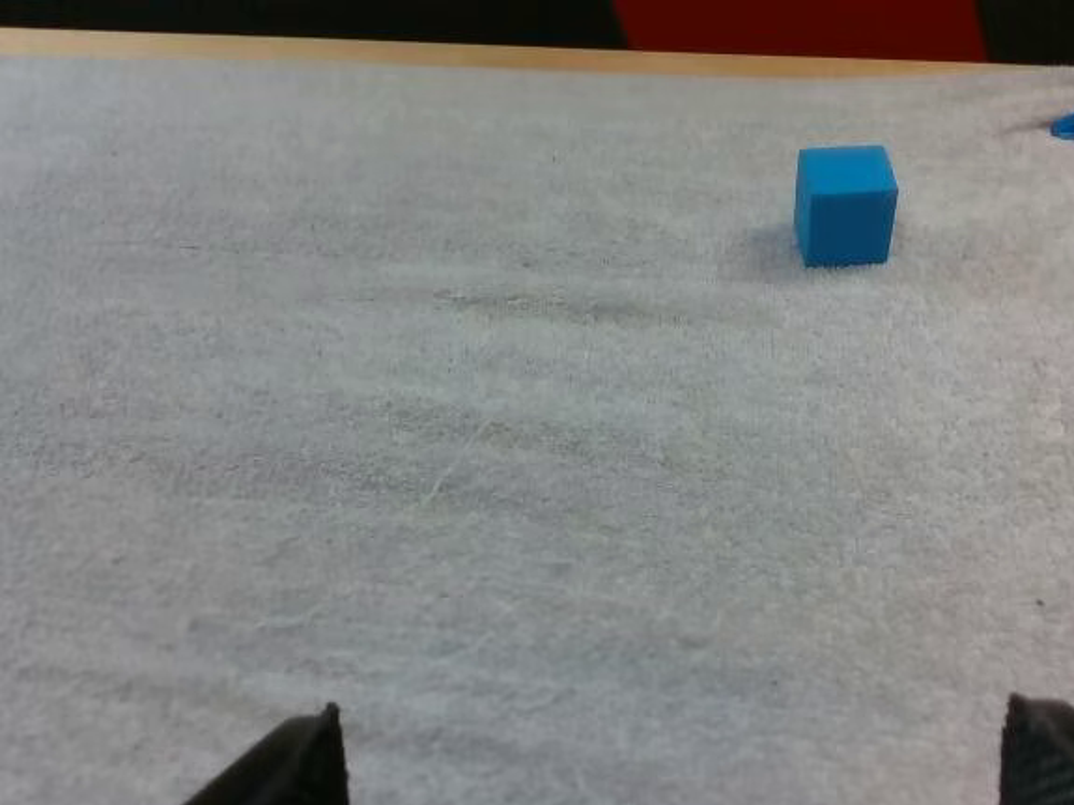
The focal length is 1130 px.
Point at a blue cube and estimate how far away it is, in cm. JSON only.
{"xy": [845, 213], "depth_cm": 51.6}
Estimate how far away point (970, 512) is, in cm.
42.7
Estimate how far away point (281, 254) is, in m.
0.562
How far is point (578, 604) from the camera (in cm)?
40.3
